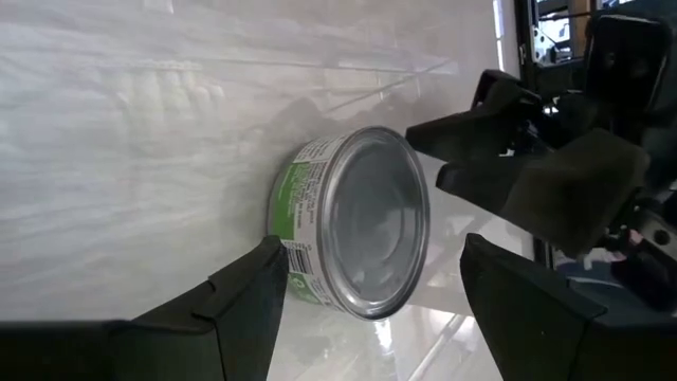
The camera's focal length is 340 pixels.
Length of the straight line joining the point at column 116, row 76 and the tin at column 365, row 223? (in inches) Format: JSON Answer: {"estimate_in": 4.0}
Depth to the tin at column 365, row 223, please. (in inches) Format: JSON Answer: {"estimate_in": 5.6}
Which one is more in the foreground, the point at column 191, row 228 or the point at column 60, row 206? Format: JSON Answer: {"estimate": "point at column 60, row 206"}
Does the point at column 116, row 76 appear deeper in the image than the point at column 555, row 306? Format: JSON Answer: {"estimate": true}
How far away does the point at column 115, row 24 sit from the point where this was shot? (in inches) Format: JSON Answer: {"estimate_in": 4.2}
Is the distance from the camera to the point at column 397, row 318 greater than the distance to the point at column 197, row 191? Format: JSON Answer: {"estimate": true}
